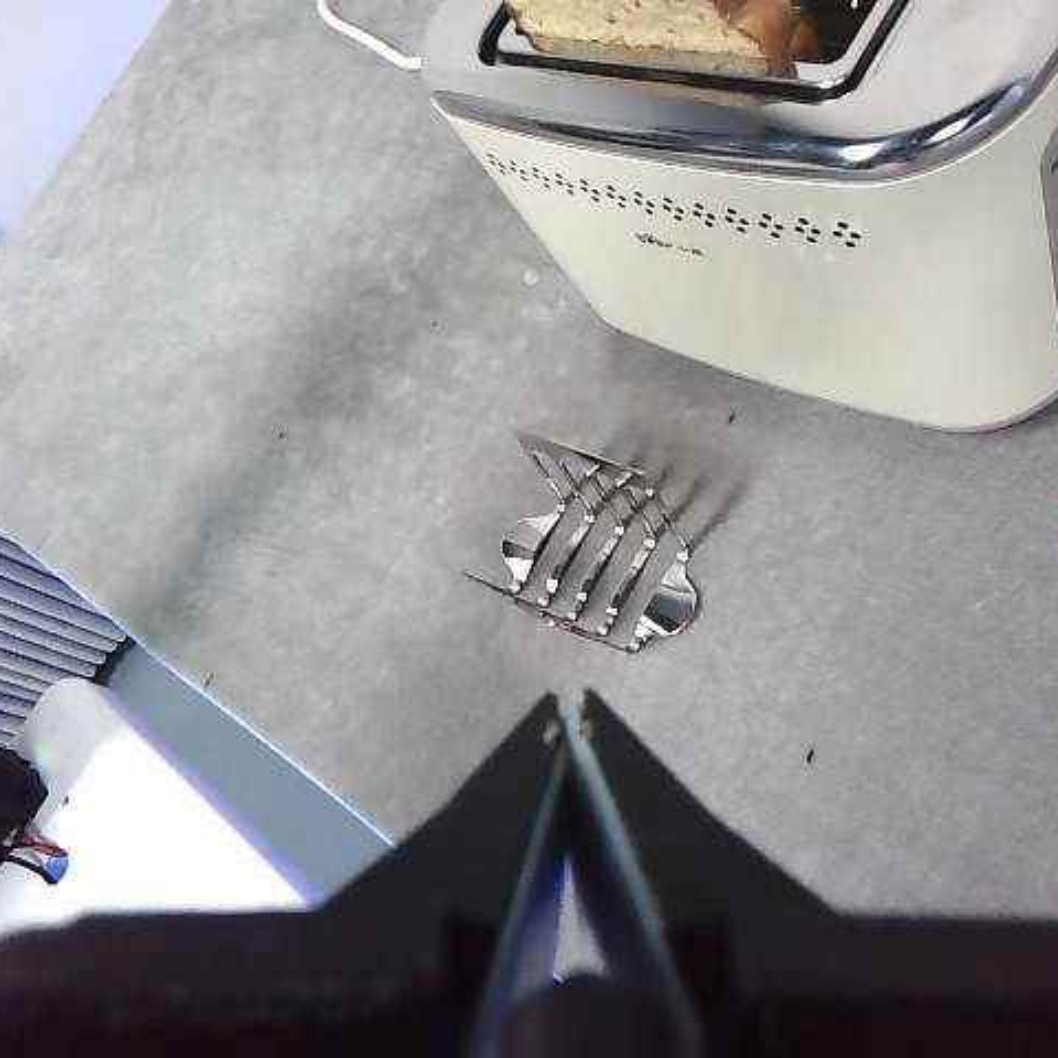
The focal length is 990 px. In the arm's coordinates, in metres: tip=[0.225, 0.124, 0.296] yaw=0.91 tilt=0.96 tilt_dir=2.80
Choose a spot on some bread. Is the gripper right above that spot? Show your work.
Bread: pixel (688, 34)
Spot straight below the gripper: (904, 990)
Gap right in the image ≈ 0.001 m
Gap up in the image ≈ 0.259 m
Image right, in the arm's axes = (cos(yaw), sin(yaw)) = (cos(0.91), sin(0.91)) = (0.614, 0.790)
Image up, in the arm's axes = (-sin(yaw), cos(yaw)) = (-0.790, 0.614)
Move = gap right · image right + gap up · image up = 0.001 · (0.614, 0.790) + 0.259 · (-0.790, 0.614) = (-0.204, 0.160) m
Target = tip + move = (0.225, 0.124) + (-0.204, 0.160) = (0.021, 0.284) m
Length of the move = √((-0.204)² + 0.160²) = 0.259 m
Lined up (within 0.02 m)? 0.259 ≥ 0.02, so no
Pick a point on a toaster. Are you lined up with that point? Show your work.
Toaster: pixel (898, 225)
Spot straight below the gripper: (904, 990)
Gap right in the image ≈ 0.050 m
Gap up in the image ≈ 0.196 m
Image right, in the arm's axes = (cos(yaw), sin(yaw)) = (cos(0.91), sin(0.91)) = (0.614, 0.790)
Image up, in the arm's axes = (-sin(yaw), cos(yaw)) = (-0.790, 0.614)
Move = gap right · image right + gap up · image up = 0.050 · (0.614, 0.790) + 0.196 · (-0.790, 0.614) = (-0.124, 0.160) m
Target = tip + move = (0.225, 0.124) + (-0.124, 0.160) = (0.101, 0.284) m
Length of the move = √((-0.124)² + 0.160²) = 0.202 m
Lined up (within 0.02 m)? 0.202 ≥ 0.02, so no
